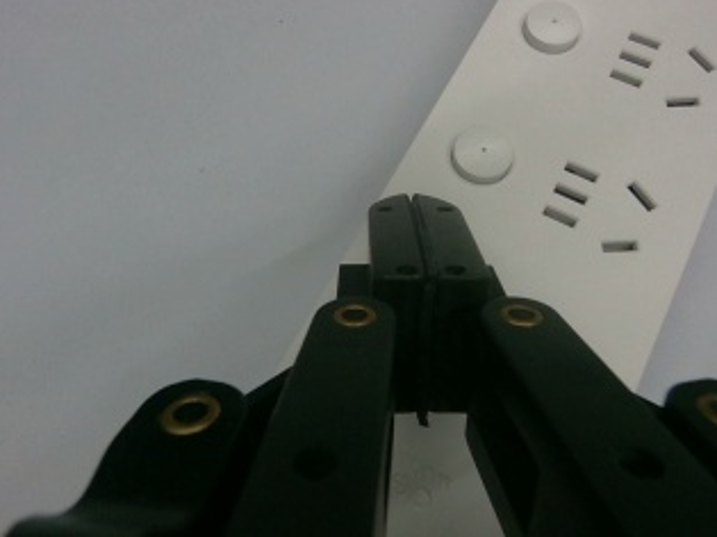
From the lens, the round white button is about 12.0 cm away.
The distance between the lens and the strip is 11.9 cm.
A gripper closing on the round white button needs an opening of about 1.5 cm.
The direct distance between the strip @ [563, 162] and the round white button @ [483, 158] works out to 1.9 cm.
